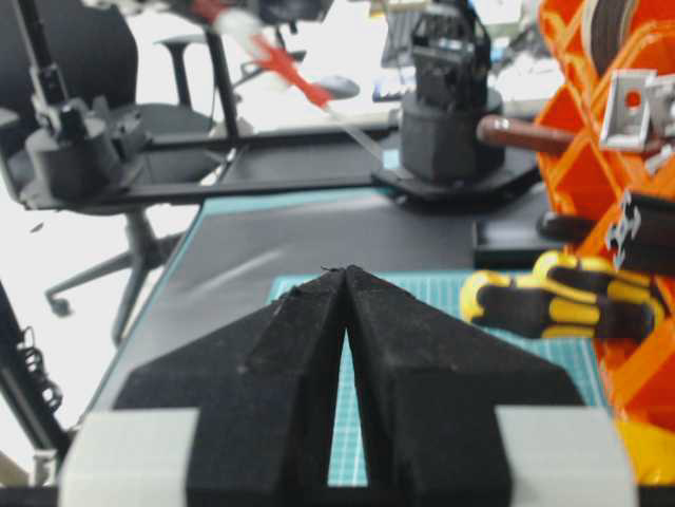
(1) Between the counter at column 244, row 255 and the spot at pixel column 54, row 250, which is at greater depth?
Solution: The spot at pixel column 54, row 250.
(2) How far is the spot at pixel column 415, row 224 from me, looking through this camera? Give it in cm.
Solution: 69.7 centimeters.
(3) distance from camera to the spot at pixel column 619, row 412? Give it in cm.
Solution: 29.1 centimeters.
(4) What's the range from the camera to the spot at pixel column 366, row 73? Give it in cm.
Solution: 120.6 centimeters.
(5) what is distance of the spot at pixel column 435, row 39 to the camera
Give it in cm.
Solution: 66.9 centimeters.
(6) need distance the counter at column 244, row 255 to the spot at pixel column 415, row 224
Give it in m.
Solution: 0.175 meters.
